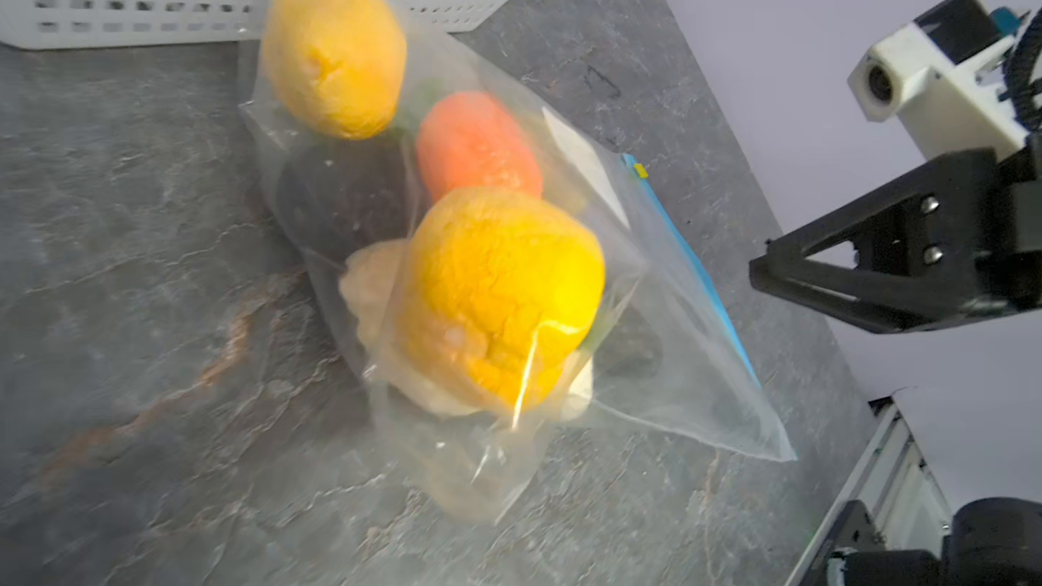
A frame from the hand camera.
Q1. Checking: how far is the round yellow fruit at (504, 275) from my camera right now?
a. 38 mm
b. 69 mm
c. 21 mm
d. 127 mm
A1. d

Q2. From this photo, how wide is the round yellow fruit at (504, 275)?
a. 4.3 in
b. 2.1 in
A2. b

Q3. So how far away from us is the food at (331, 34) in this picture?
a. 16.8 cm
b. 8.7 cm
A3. a

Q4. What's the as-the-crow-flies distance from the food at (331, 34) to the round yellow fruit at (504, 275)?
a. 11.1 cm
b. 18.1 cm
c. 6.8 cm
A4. a

